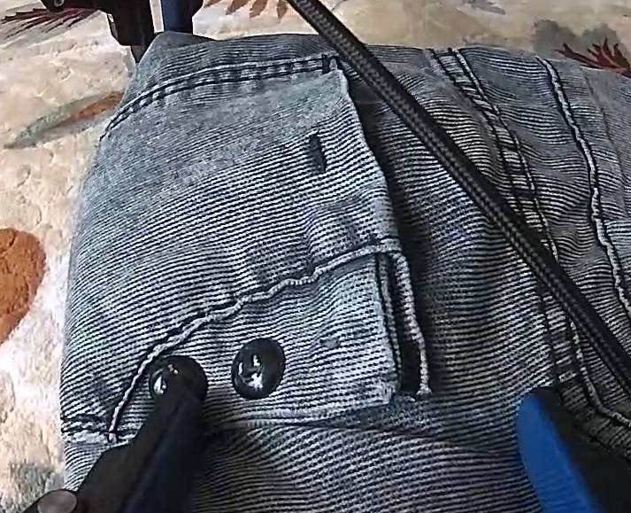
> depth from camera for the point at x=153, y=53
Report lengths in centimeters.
17.8 centimeters
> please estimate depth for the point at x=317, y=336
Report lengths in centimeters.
11.4 centimeters
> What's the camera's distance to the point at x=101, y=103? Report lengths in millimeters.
263 millimeters
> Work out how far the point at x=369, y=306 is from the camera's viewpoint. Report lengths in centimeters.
11.2 centimeters
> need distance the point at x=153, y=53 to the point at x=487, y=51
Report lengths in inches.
4.7 inches
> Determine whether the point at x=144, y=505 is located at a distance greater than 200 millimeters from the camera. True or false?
False
